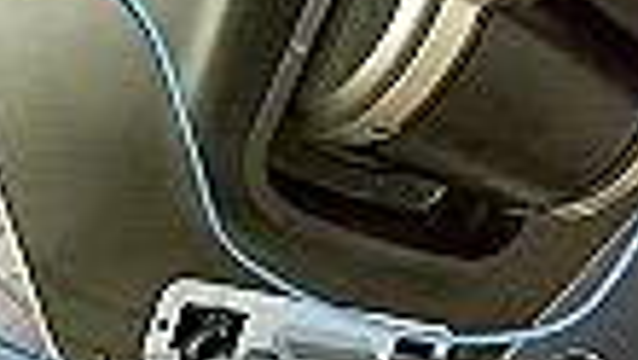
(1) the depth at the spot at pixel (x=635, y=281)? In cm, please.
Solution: Roughly 117.8 cm
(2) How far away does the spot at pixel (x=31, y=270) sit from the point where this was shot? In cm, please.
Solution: Roughly 23.5 cm
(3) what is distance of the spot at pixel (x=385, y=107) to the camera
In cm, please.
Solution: Roughly 21.5 cm
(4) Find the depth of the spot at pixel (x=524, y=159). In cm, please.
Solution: Roughly 25.5 cm
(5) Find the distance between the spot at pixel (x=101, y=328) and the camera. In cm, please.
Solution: Roughly 25.9 cm
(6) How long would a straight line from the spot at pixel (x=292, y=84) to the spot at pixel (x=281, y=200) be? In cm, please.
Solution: Roughly 5.9 cm
